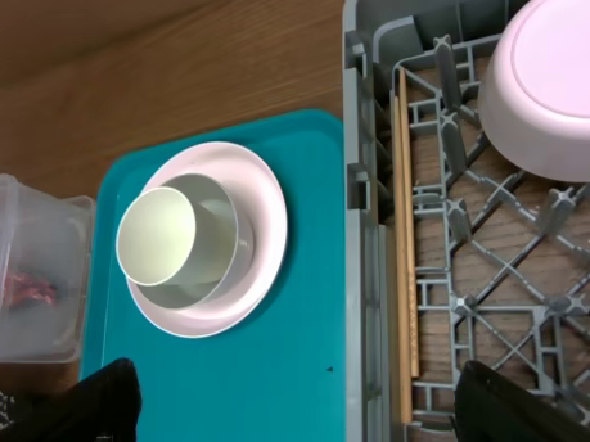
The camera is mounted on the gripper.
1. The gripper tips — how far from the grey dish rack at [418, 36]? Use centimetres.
Estimated at 30.5 centimetres.
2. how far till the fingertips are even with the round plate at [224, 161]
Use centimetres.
Roughly 32.9 centimetres ahead of the tips.
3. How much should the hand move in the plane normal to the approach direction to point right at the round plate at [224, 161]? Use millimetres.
Go 73 millimetres to the left and 38 millimetres down.
